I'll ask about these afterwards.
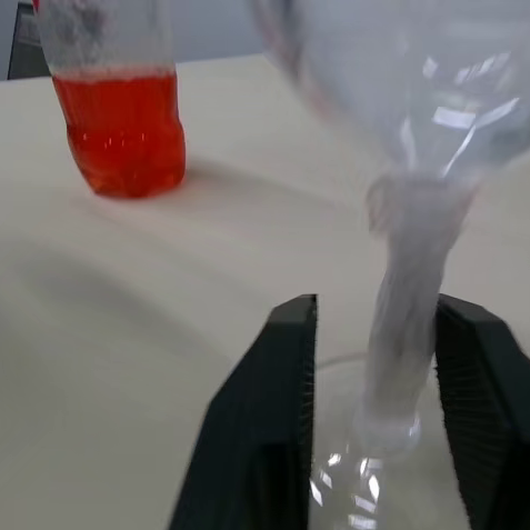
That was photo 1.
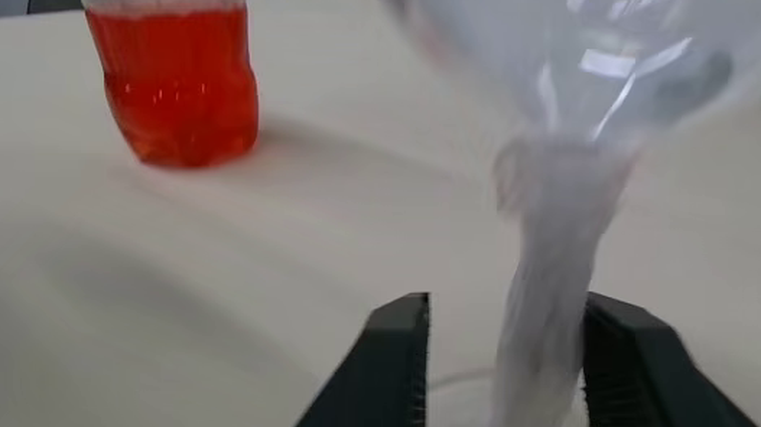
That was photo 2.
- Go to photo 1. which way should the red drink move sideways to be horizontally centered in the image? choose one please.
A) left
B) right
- B
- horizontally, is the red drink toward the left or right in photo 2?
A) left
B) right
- A
